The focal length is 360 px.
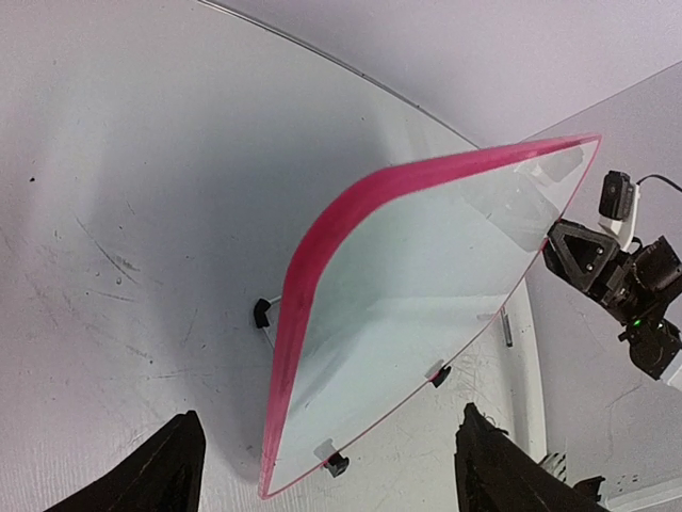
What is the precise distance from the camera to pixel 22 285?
0.634 ft

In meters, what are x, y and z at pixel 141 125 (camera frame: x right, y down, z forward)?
(-0.175, -0.114, 0.289)

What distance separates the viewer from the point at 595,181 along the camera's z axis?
25.68 inches

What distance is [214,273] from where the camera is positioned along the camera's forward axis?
29.7cm

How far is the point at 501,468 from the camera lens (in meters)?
0.063

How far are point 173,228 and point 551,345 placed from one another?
0.765 m

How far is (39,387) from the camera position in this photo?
18.1 cm

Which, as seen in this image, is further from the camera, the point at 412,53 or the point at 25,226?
the point at 412,53

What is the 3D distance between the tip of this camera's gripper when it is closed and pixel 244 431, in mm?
212

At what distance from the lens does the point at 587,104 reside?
65.3 centimetres

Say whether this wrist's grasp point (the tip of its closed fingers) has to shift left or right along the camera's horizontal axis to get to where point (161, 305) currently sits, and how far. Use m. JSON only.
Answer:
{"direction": "left", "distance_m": 0.133}

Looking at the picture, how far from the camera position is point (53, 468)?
0.167 meters

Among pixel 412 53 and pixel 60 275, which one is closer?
pixel 60 275

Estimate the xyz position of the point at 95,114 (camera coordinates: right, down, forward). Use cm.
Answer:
(-21.1, -12.0, 26.2)

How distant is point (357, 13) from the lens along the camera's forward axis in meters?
0.472

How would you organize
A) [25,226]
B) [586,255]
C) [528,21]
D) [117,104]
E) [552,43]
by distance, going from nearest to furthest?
[25,226], [117,104], [586,255], [528,21], [552,43]

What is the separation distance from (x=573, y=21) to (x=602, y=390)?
0.714 metres

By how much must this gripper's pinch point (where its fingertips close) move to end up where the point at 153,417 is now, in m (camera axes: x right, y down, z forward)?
(-0.132, 0.073, 0.134)

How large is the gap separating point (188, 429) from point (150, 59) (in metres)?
0.371

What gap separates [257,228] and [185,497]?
10.94 inches

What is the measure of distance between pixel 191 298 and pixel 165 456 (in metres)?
0.221

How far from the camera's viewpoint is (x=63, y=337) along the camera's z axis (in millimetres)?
204

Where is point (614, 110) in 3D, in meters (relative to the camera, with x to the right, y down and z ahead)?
(0.647, -0.318, 0.614)

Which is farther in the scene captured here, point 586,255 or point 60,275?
point 586,255

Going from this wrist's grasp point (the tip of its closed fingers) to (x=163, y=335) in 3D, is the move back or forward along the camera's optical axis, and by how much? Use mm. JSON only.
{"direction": "forward", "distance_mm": 160}

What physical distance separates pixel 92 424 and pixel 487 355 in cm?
54.0

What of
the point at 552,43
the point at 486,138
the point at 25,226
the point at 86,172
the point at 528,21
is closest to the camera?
the point at 25,226
